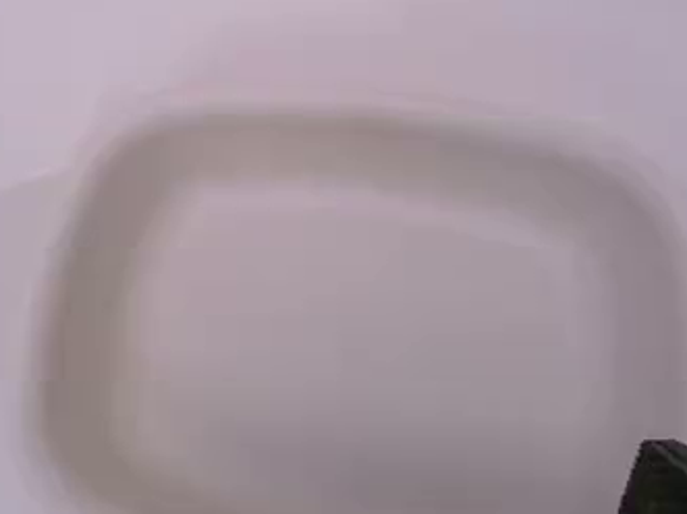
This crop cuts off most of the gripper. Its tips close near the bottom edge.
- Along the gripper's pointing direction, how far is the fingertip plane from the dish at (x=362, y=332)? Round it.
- Roughly 6 in
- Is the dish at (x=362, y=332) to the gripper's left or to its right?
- Right
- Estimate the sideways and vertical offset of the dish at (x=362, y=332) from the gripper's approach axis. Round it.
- 2 in right; 3 in down
